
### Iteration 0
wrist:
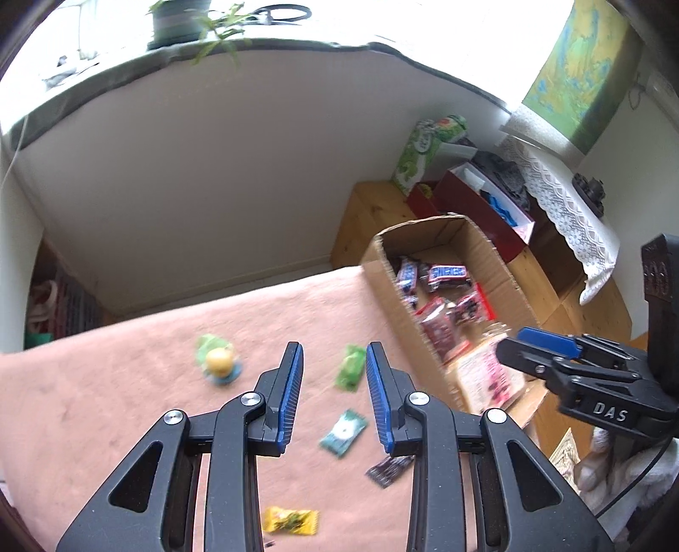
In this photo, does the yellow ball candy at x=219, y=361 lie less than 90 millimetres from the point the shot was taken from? No.

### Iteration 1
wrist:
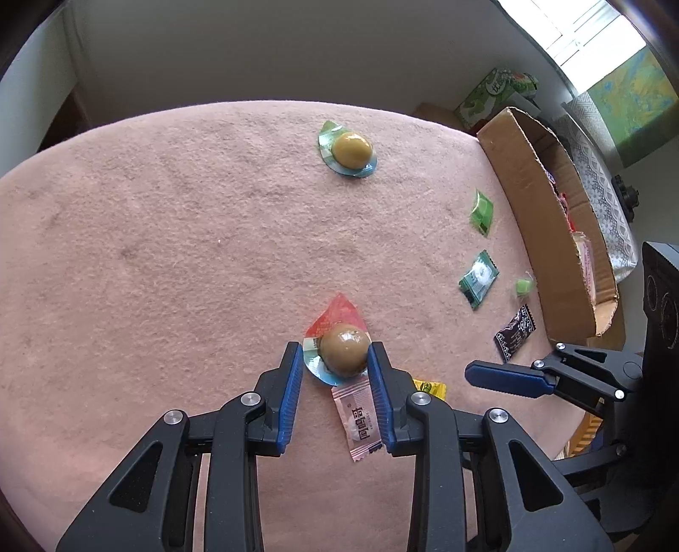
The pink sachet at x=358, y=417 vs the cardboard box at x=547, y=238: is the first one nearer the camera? Yes.
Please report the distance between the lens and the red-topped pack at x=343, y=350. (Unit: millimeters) 121 millimetres.

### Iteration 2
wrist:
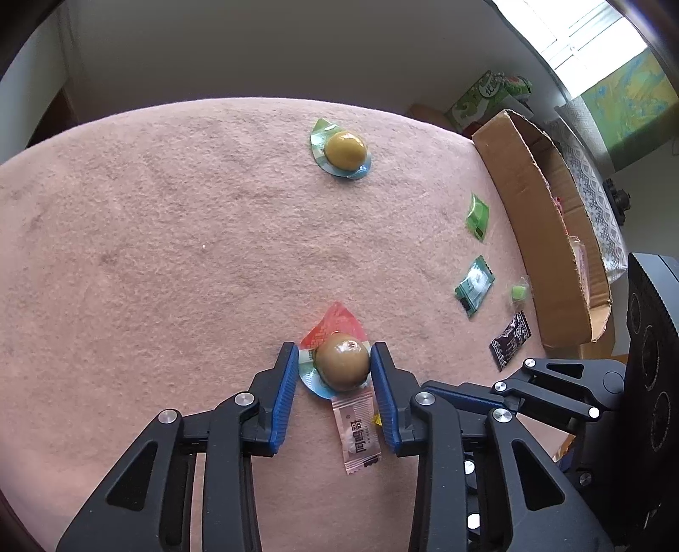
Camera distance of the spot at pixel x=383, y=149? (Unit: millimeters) 184 millimetres.
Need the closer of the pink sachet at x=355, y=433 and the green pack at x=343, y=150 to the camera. The pink sachet.

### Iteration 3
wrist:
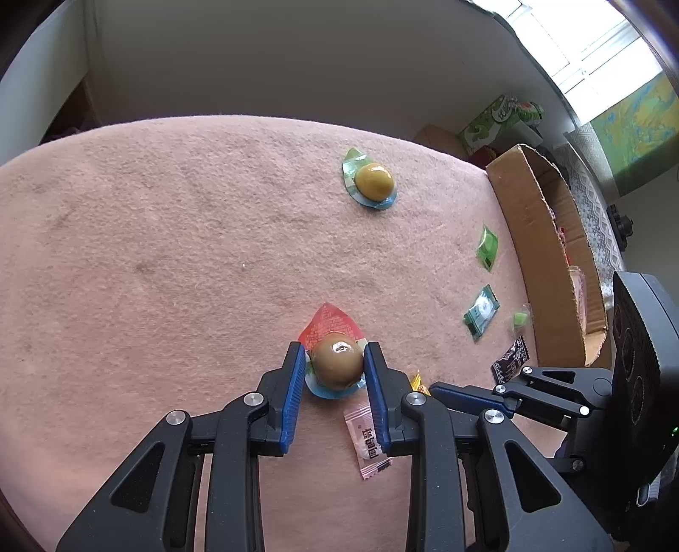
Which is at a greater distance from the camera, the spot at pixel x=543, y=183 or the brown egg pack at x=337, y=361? The spot at pixel x=543, y=183.
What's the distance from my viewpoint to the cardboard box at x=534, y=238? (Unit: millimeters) 216 millimetres.
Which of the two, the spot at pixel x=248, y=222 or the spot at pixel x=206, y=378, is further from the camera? The spot at pixel x=248, y=222.

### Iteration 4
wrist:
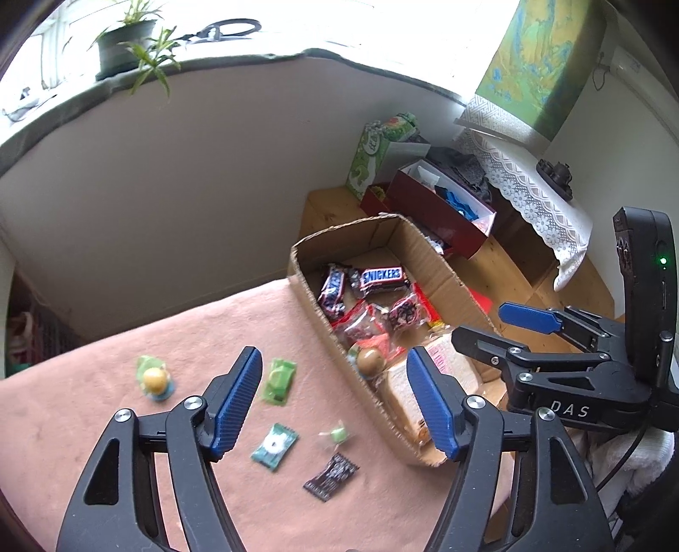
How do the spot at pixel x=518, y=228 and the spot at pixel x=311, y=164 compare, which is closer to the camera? The spot at pixel x=311, y=164.
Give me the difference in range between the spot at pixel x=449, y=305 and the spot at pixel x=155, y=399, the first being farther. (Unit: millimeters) 116 millimetres.
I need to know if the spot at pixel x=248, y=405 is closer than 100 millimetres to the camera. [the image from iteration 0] Yes.
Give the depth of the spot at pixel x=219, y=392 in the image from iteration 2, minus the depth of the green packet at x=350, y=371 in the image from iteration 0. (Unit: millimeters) -144 millimetres.
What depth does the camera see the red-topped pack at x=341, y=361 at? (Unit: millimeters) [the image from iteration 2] 115 millimetres.
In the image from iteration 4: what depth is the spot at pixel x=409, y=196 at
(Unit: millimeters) 692 millimetres.
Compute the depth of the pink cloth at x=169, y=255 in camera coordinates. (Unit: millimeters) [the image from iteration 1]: 123 millimetres.
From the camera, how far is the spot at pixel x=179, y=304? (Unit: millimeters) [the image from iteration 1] 120 millimetres.
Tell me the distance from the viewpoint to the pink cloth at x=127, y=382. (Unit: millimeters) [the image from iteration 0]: 191 millimetres.
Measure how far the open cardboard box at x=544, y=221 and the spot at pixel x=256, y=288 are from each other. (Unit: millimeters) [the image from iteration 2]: 253 millimetres.
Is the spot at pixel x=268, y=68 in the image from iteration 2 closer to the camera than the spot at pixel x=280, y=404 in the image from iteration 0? No.
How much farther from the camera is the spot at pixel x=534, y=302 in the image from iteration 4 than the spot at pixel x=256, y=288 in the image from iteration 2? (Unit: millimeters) 695 millimetres.
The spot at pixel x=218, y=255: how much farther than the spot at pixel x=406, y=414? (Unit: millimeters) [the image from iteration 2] 51 millimetres.
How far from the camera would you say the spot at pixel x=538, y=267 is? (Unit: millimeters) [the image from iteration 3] 215 millimetres.
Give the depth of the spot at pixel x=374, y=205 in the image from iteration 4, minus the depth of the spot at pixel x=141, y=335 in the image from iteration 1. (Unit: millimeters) 660 millimetres.
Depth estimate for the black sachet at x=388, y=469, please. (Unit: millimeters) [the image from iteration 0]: 203 millimetres.
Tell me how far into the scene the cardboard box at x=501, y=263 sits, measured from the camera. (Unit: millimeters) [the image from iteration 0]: 300 millimetres.
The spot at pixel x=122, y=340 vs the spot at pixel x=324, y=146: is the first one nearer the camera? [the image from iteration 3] Yes.
